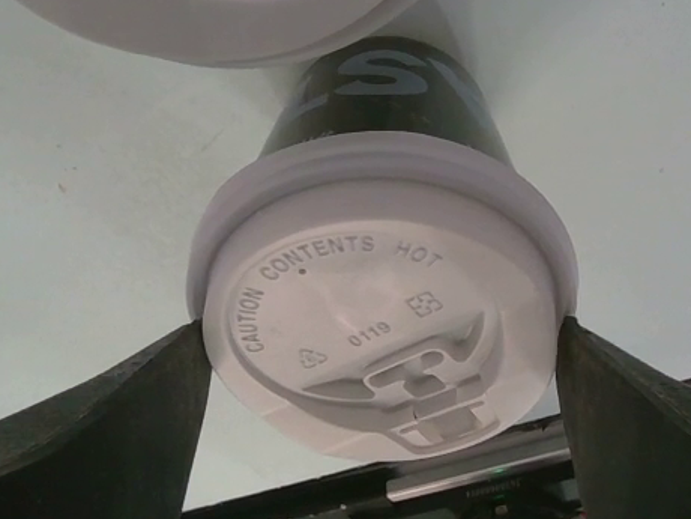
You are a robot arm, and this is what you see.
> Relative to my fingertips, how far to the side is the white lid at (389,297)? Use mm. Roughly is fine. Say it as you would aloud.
Two millimetres to the right.
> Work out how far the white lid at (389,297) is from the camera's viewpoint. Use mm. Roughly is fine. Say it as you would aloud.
One hundred thirty-two millimetres.
